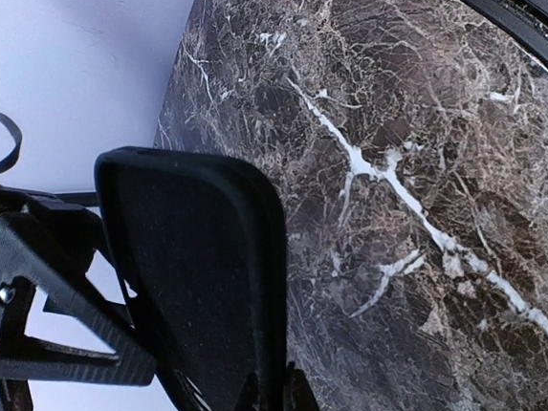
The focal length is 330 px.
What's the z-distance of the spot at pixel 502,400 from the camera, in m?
Around 0.113 m
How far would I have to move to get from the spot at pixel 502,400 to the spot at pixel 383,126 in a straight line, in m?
Around 0.160 m
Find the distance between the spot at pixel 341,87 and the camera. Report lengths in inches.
Around 7.9 in
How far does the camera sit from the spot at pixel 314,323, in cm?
Around 23.5 cm
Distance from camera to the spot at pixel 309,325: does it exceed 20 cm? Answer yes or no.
Yes
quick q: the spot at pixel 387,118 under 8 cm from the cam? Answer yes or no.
No
